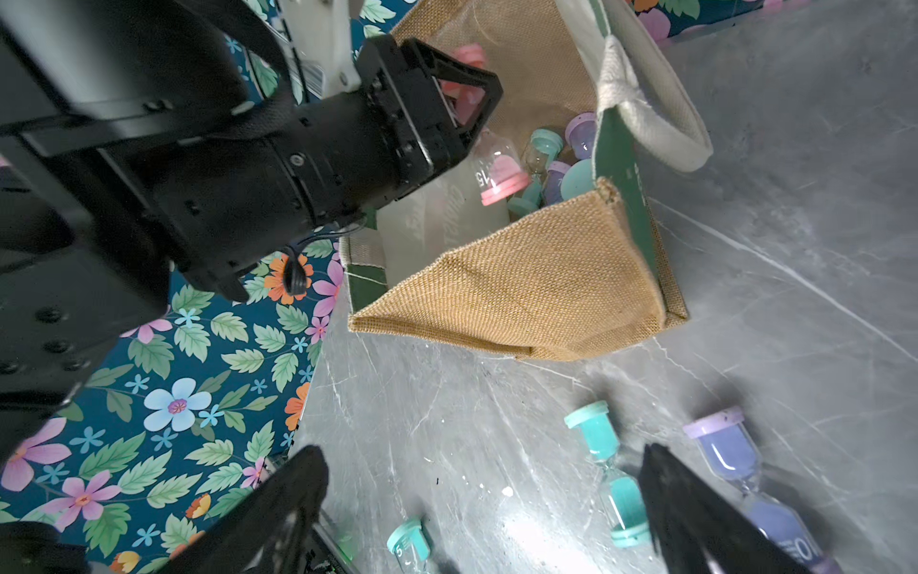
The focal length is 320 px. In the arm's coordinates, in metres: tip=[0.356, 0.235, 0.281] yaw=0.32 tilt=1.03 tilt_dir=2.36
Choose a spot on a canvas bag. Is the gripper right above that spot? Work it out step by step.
Canvas bag: pixel (559, 290)
Spot straight below the gripper: (651, 442)
Offset right in the image ~ -0.009 m
Offset up in the image ~ 0.088 m
Image right, in the arm's axes = (cos(yaw), sin(yaw)) = (cos(0.32), sin(0.32)) = (0.949, 0.315)
Image up, in the arm's axes = (-sin(yaw), cos(yaw)) = (-0.315, 0.949)
Move = offset right * image right + offset up * image up = -0.009 * (0.949, 0.315) + 0.088 * (-0.315, 0.949) = (-0.036, 0.081) m
Goal = tip + move = (0.356, 0.235) + (-0.036, 0.081) = (0.320, 0.316) m
Distance to move = sqrt((-0.036)**2 + 0.081**2) = 0.089 m
Lined up (within 0.02 m)? 0.089 >= 0.02, so no
